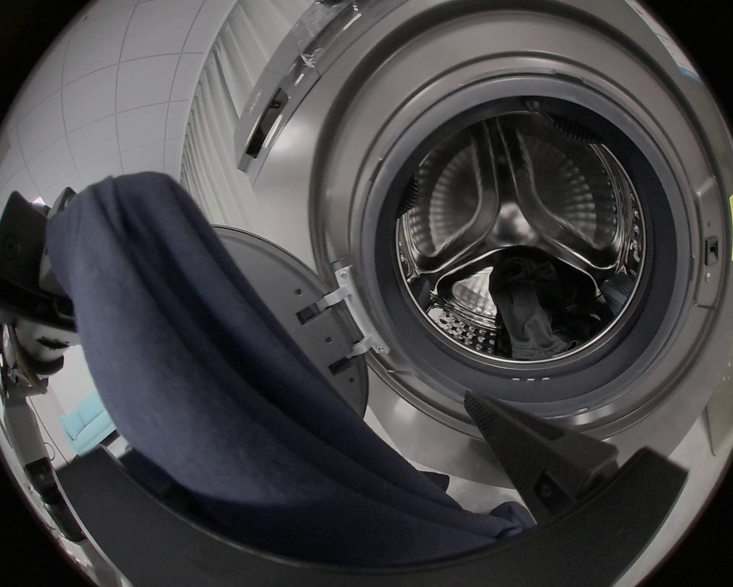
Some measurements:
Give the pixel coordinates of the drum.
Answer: (526, 228)
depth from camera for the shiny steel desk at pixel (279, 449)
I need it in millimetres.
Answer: shiny steel desk not visible
